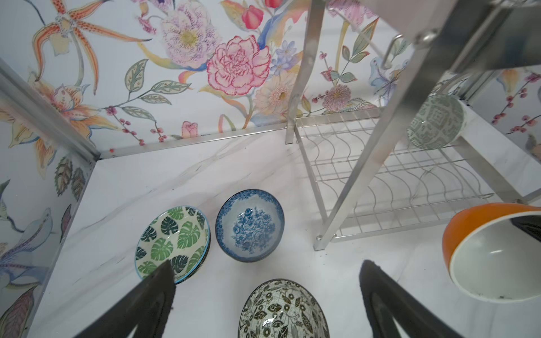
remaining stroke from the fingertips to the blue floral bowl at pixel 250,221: 22 cm
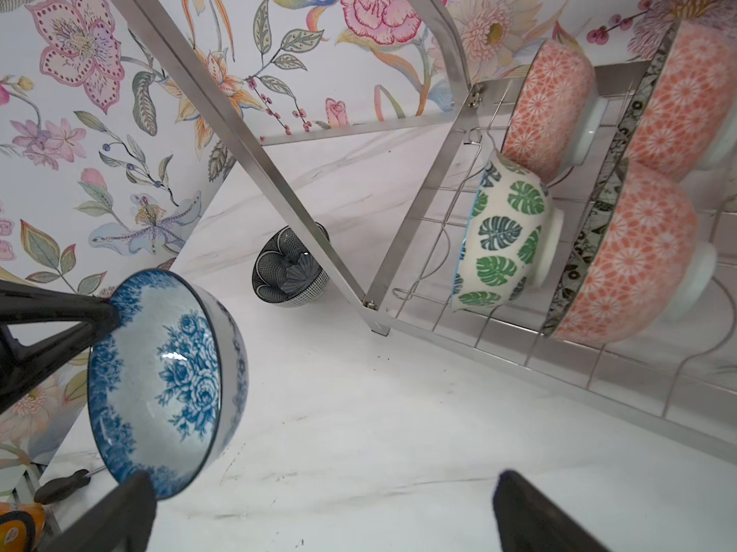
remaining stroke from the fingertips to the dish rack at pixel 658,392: 13 cm
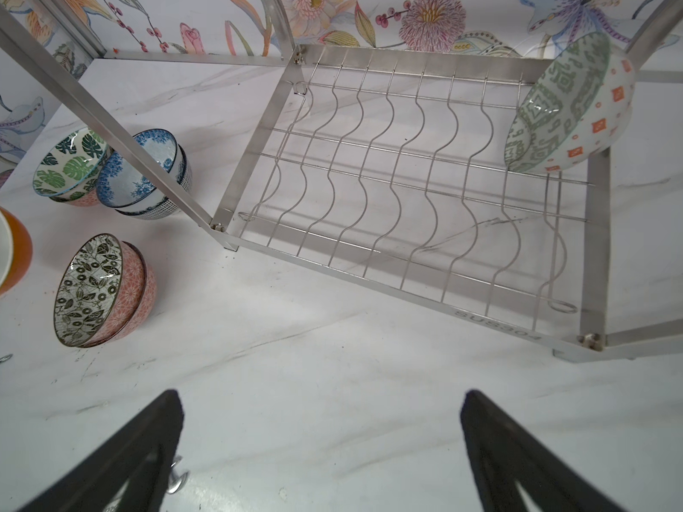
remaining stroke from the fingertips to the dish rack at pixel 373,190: 29 cm
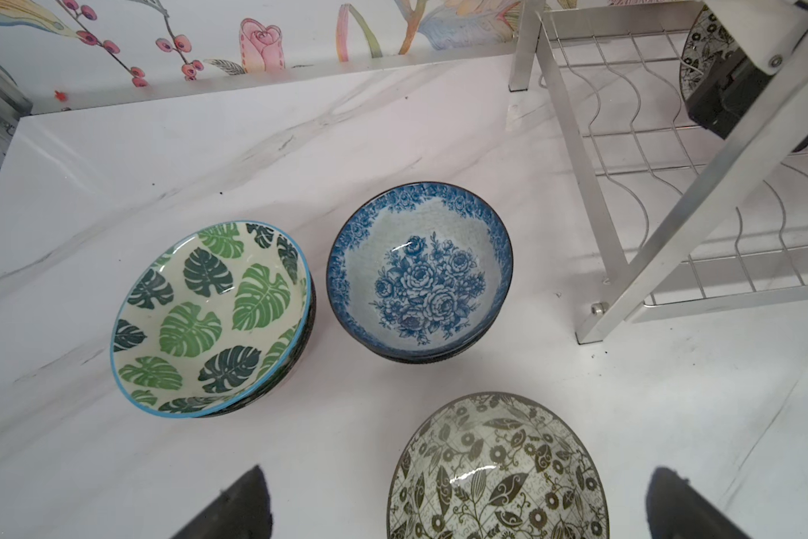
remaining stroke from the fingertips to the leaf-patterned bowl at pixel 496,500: 9 cm
